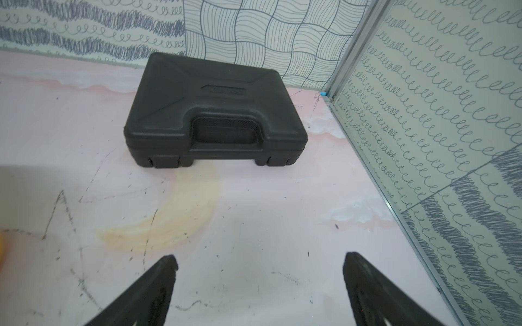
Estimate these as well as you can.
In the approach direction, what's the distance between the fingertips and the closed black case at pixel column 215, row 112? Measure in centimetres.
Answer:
The approach depth from the fingertips to the closed black case at pixel column 215, row 112 is about 19.7 cm.
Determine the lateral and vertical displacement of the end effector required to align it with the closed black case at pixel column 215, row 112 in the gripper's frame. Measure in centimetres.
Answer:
To line the gripper up with the closed black case at pixel column 215, row 112 in its own frame, it should move 6.3 cm left and 2.8 cm up.
